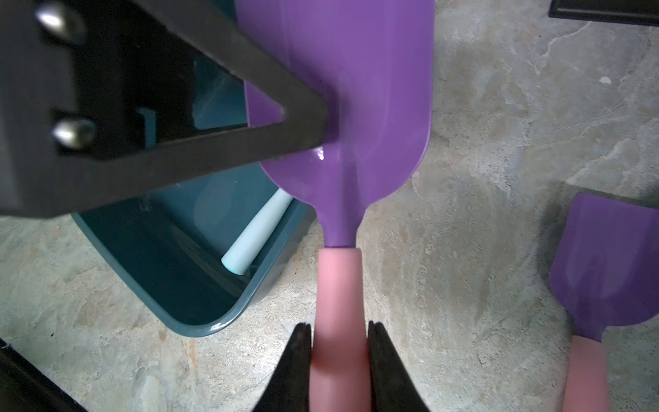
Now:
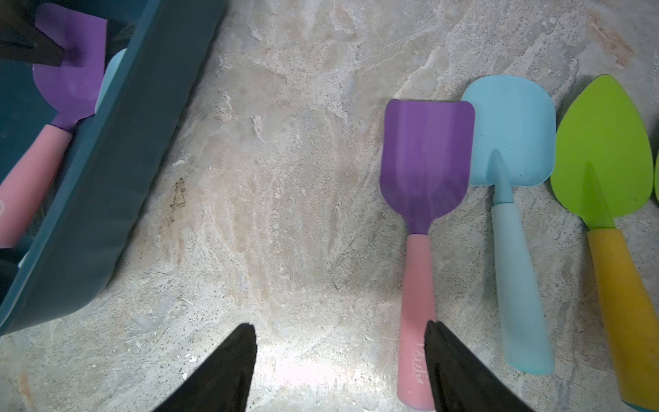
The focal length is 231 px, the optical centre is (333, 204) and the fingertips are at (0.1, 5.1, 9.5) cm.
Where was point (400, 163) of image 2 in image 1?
[573, 256]
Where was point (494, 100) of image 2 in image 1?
out of view
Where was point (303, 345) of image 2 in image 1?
[438, 408]
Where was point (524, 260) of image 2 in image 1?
out of view
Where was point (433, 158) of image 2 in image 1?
[616, 260]
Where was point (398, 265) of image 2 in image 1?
[555, 362]
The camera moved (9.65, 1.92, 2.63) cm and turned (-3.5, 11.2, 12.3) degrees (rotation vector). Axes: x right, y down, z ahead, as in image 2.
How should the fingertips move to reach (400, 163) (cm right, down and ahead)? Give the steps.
In image 1: (573, 256)
Lens distortion: small
With the camera's turn undone = (573, 256) rotated by (3.5, -11.2, -12.3) degrees = (496, 195)
Shift in x = 496 - 400 = 96 px
Pixels from centre = 496 - 333 = 163 px
Depth = (focal length * move right - pixels from centre * move ahead) / shift = (231 * 9.65 - 163 * 2.63) / 96 = (2229.15 - 428.69) / 96 = 1800.46 / 96 = 18.8 cm
Right of the camera ~ 5.4 cm
Down from the camera ~ -3.1 cm
Offset = (right, down, depth) - fingertips = (5.4, -3.1, 18.8) - (0.1, 5.1, 9.5) = (5.3, -8.2, 9.3) cm
Is that point where the fingertips would close? no
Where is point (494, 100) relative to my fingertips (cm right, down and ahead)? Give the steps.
In image 1: out of view, so can't triangulate
Estimated depth ~ 19.1 cm
Right of the camera ~ 13.3 cm
Down from the camera ~ -8.0 cm
Offset = (right, down, depth) - fingertips = (13.3, -8.0, 19.1) - (0.1, 5.1, 9.5) = (13.2, -13.1, 9.6) cm
Is that point where the fingertips would close? no
